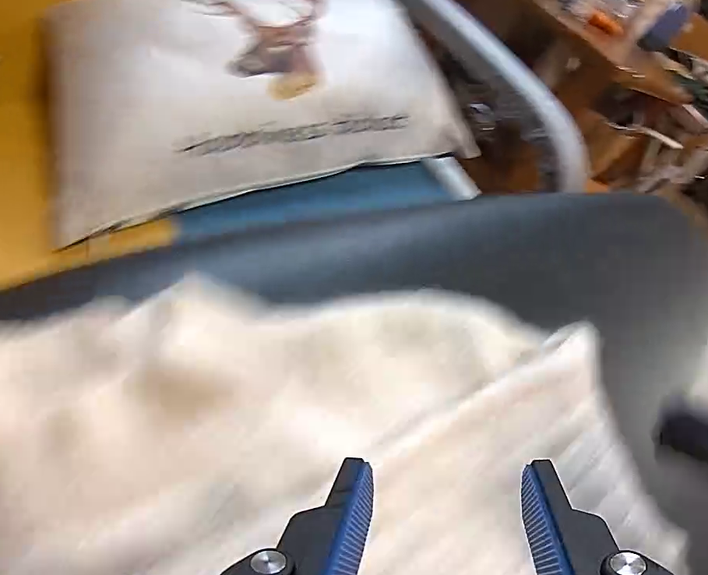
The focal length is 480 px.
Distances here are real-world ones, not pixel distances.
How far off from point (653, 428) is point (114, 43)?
1.936 feet

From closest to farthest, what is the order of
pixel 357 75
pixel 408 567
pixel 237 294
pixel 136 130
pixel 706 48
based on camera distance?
pixel 408 567
pixel 237 294
pixel 136 130
pixel 357 75
pixel 706 48

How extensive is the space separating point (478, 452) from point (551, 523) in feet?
0.38

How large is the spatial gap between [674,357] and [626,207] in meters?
0.18

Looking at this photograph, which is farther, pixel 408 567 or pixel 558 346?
pixel 558 346

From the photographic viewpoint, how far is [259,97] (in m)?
0.47

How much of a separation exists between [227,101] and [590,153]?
91.5 cm

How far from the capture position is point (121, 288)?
0.655ft

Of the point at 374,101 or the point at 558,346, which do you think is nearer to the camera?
the point at 558,346

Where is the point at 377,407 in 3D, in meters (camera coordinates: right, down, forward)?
(0.009, 0.049, 0.193)

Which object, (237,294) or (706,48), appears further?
(706,48)

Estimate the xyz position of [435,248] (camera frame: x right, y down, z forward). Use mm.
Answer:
(48, -23, 286)

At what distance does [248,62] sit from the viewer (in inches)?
18.32

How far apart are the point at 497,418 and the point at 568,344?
0.242 feet

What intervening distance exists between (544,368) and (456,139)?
467 mm

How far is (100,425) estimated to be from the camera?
5.84 inches

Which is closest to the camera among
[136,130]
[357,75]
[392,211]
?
[392,211]

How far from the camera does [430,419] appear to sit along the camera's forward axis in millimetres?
198

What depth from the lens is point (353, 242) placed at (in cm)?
26.7

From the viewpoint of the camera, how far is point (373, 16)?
1.894 ft

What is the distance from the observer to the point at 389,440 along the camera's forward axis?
7.32 inches

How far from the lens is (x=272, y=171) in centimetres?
50.3

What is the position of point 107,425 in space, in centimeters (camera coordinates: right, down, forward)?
(-8.9, 4.5, 14.9)
